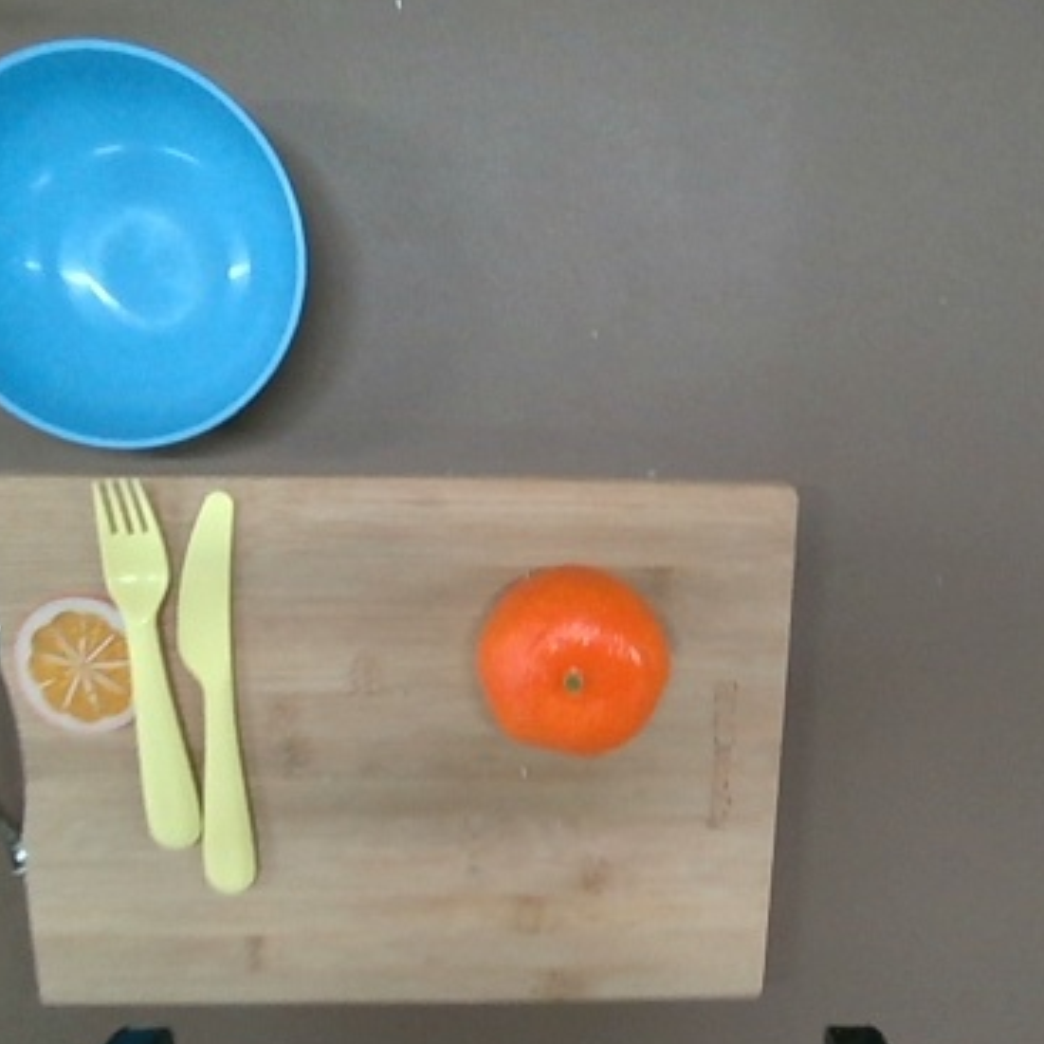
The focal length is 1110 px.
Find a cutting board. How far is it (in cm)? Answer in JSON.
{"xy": [393, 880], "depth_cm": 48.9}
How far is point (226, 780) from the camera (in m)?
0.47
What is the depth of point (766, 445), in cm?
46.5
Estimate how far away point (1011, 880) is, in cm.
52.3
